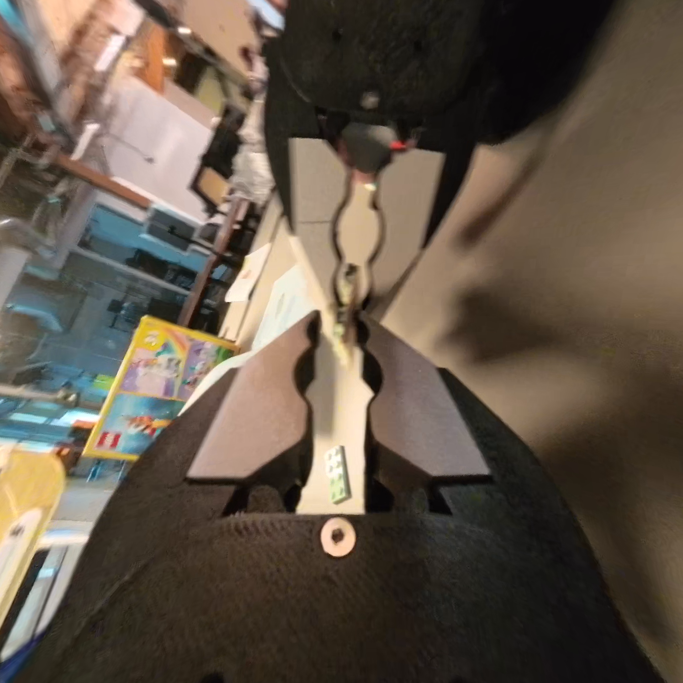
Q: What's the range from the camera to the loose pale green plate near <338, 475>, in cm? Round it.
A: 18
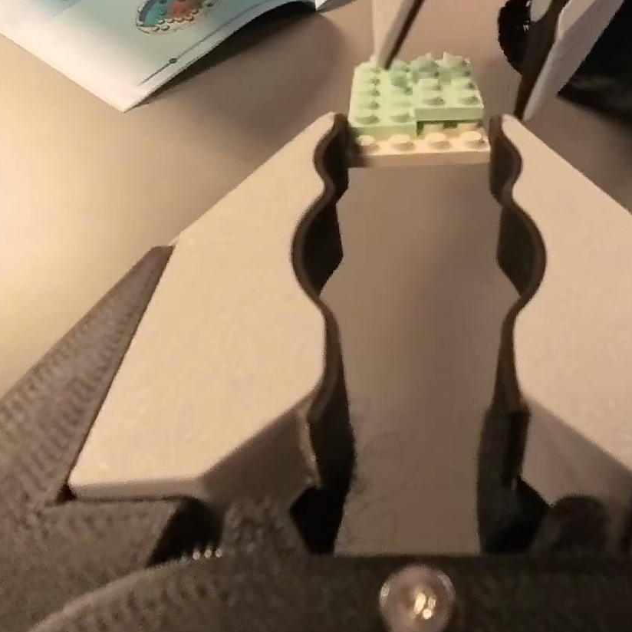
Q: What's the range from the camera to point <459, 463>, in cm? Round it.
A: 18
